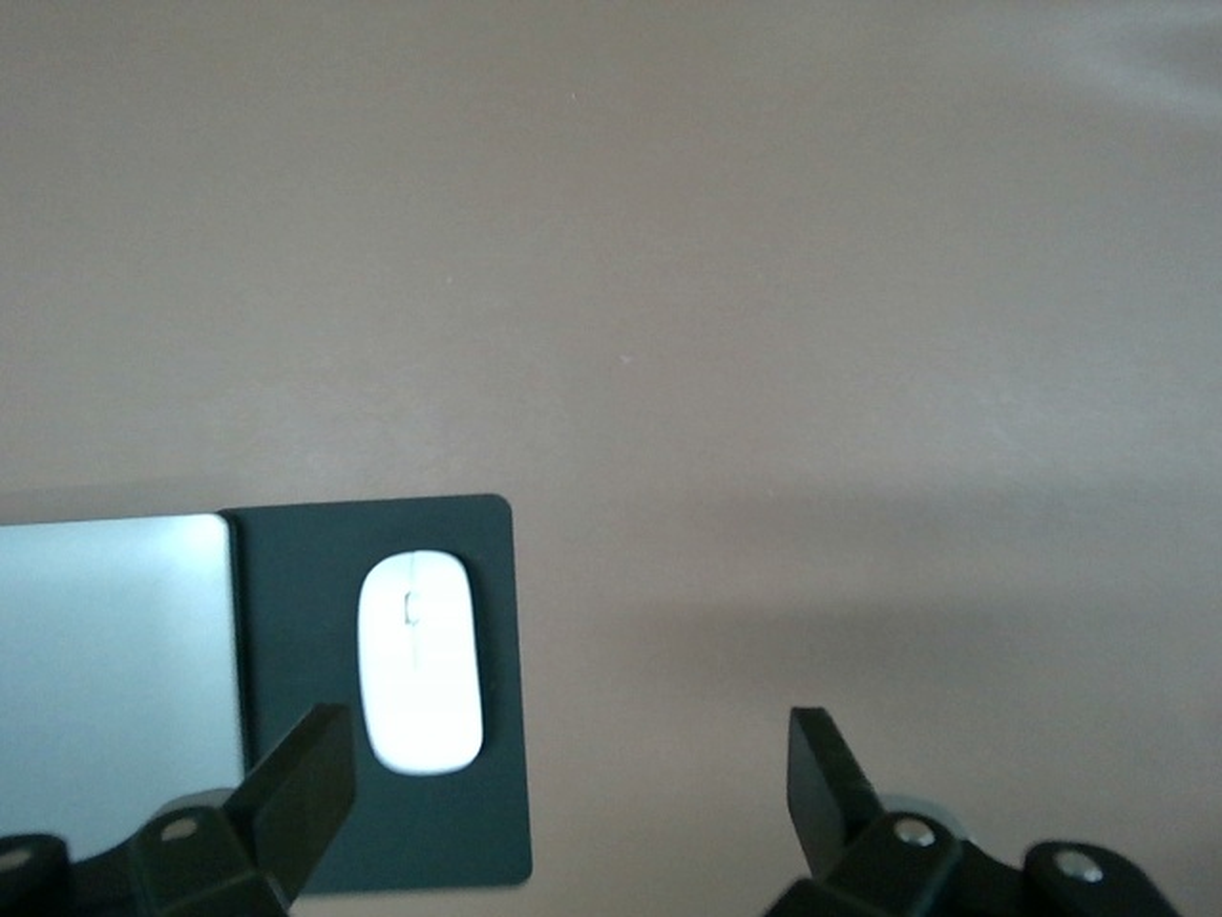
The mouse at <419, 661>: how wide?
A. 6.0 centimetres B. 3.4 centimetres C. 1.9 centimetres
A. 6.0 centimetres
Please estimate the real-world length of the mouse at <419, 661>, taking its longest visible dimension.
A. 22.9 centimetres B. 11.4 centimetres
B. 11.4 centimetres
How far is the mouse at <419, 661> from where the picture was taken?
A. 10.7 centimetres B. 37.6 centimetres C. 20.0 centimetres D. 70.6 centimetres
B. 37.6 centimetres
